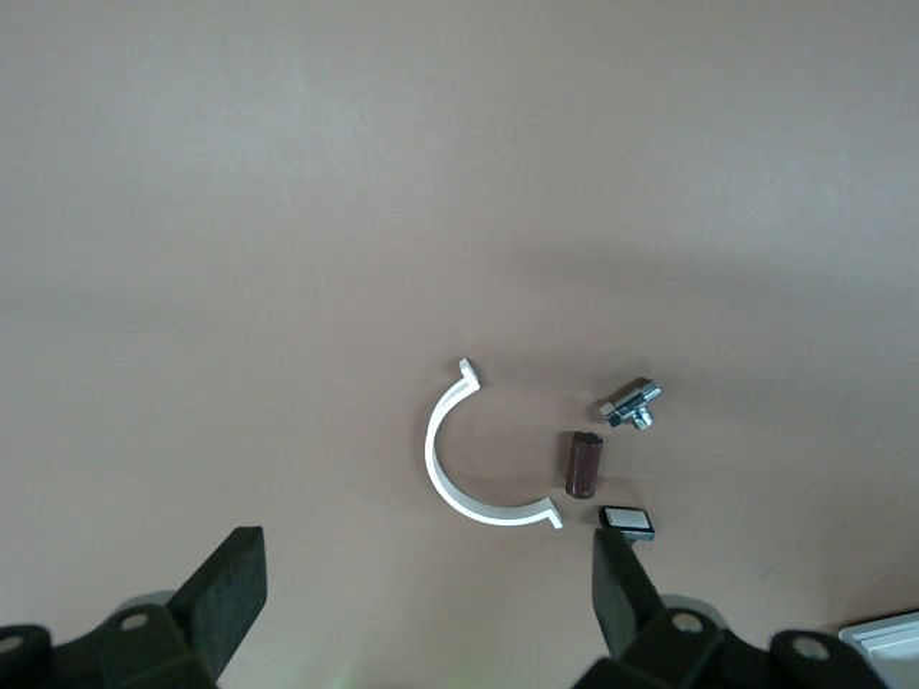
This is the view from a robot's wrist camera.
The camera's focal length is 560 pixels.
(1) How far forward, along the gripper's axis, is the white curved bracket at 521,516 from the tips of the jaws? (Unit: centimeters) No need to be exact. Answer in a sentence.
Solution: Along where the gripper points, the separation between its tips and the white curved bracket at 521,516 is 39 cm.
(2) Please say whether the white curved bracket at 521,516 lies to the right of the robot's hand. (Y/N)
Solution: Y
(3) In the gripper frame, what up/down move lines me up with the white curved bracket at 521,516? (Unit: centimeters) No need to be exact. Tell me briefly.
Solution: You'd move 14 cm down.
